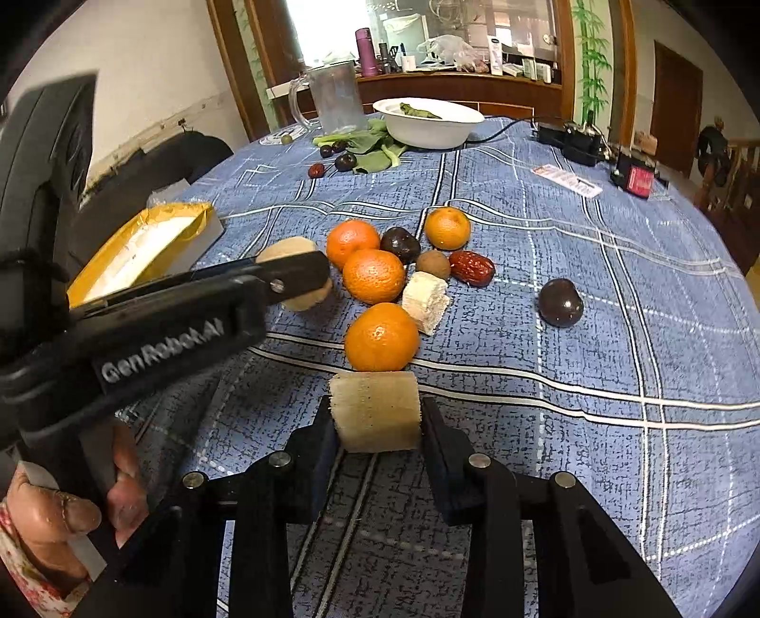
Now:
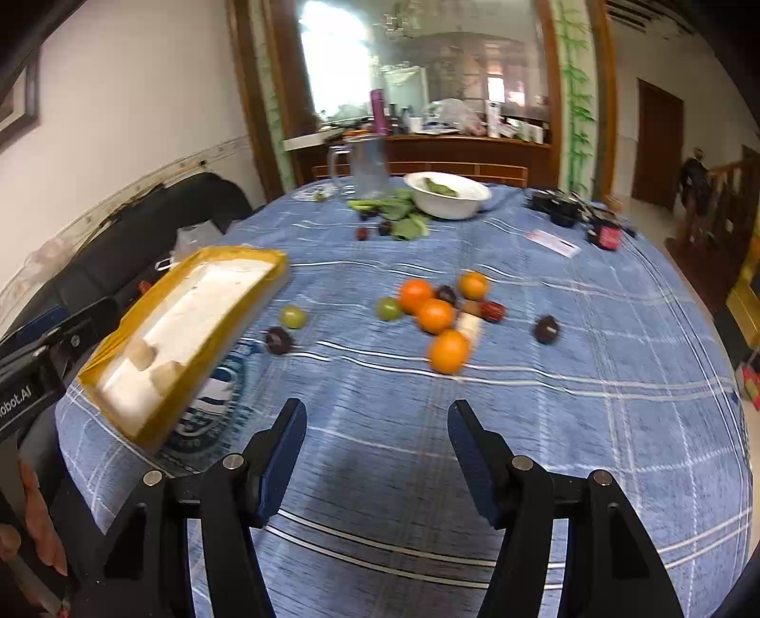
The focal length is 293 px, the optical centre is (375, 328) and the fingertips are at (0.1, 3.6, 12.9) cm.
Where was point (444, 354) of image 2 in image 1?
[369, 341]
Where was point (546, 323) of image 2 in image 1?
[559, 289]
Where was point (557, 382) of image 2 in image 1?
[571, 399]
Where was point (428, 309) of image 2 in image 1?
[357, 266]
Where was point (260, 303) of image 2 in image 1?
[175, 269]
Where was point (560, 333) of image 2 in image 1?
[580, 309]
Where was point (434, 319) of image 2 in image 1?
[366, 282]
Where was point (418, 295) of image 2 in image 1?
[350, 245]
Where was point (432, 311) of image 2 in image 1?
[362, 268]
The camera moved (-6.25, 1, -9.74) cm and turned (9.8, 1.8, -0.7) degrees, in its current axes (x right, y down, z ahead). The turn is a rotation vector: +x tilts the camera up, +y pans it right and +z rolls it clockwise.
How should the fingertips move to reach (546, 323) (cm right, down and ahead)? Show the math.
Match in image 1: (559, 289)
Lens distortion: too large to triangulate
Depth by eye ≈ 23.9 cm
Right of the camera ≈ 16.0 cm
Down from the camera ≈ -0.5 cm
Offset = (right, down, depth) − fingertips = (16.0, -0.5, 23.9) − (0.1, 3.6, 12.9) = (15.9, -4.1, 11.0) cm
Would the fingertips close on that exact spot? no
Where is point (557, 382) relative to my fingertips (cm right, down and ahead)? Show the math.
Match in image 1: (571, 399)
Lens distortion: large, but it mostly cancels out here
Without the rotation = (571, 399) rotated by (-9.8, -1.8, 0.7) degrees = (568, 455)
Shift in y = 455 − 382 = 73 px
Pixels from centre = 455 − 328 = 127 px
Depth = (focal length × move down − pixels from centre × move ahead) / shift = (293 × 1 − 127 × (-9.74)) / 73 = (293 − (-1236.98)) / 73 = 1529.98 / 73 = 21.0 cm
Right of the camera ≈ 15.5 cm
Down from the camera ≈ 4.6 cm
Offset = (right, down, depth) − fingertips = (15.5, 4.6, 21.0) − (0.1, 3.6, 12.9) = (15.4, 1.0, 8.1) cm
Would the fingertips close on that exact spot? no
